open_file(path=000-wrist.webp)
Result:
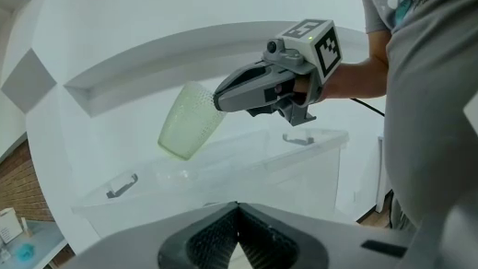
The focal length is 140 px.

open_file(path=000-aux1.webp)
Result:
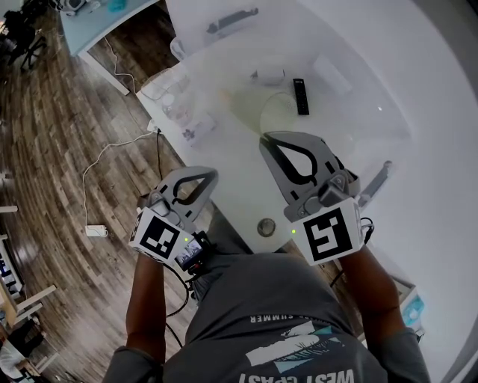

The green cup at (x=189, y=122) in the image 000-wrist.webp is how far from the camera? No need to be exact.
Its depth is about 18 centimeters.
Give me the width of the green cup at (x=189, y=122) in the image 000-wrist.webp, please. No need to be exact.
Maybe 7 centimeters.
